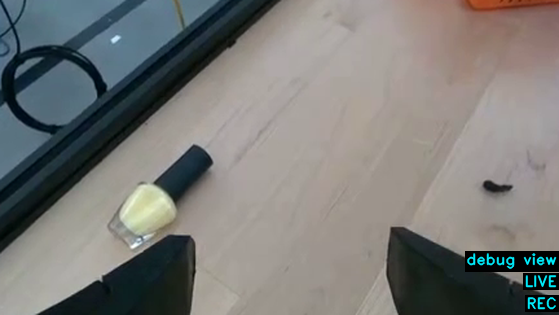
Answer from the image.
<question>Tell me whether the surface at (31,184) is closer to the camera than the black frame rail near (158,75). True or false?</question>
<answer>true</answer>
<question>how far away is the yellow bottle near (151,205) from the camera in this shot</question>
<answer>20.1 cm</answer>
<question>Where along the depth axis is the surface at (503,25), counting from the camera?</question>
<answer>30.8 cm</answer>
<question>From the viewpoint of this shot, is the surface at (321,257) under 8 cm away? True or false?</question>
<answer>false</answer>
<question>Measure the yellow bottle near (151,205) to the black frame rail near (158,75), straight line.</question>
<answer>8.8 cm</answer>
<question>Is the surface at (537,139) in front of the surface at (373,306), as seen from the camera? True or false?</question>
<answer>false</answer>
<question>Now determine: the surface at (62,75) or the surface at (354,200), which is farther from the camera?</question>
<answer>the surface at (62,75)</answer>
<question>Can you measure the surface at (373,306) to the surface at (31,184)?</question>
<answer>17.7 cm</answer>
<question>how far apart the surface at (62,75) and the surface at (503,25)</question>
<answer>144.1 cm</answer>
